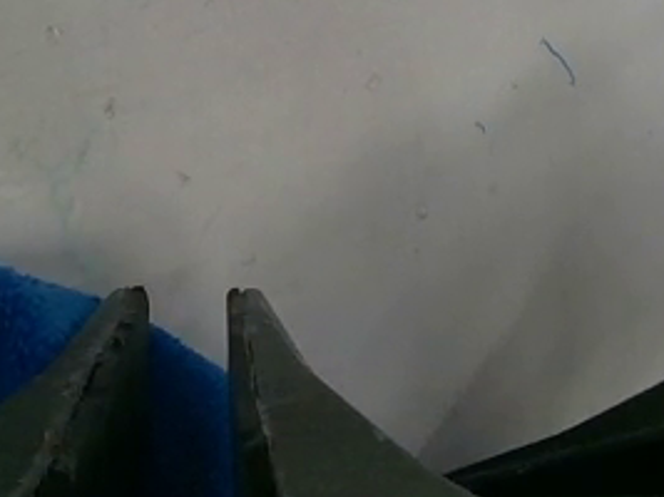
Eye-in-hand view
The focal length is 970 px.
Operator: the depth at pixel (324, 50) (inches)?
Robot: 7.4 inches
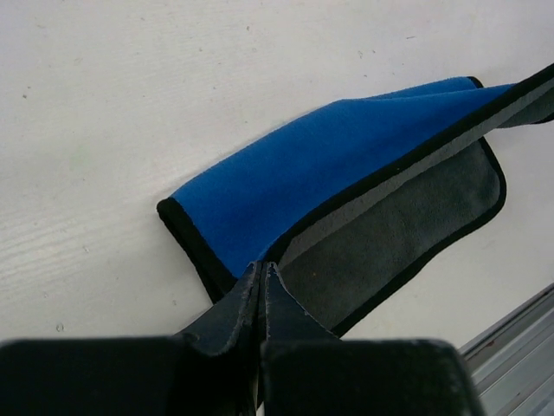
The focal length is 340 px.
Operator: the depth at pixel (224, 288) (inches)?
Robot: 8.2 inches
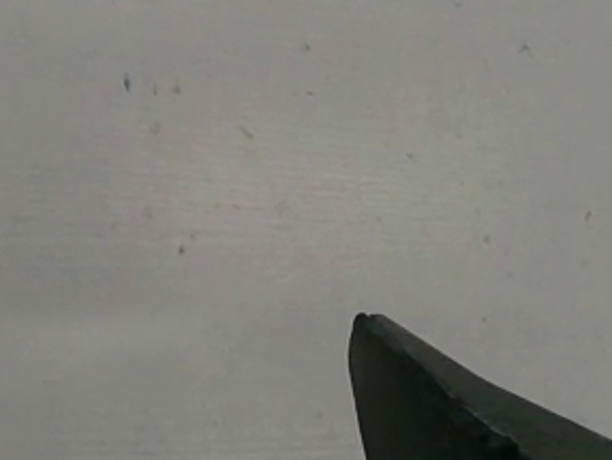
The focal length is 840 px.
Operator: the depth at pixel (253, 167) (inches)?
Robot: 12.1 inches
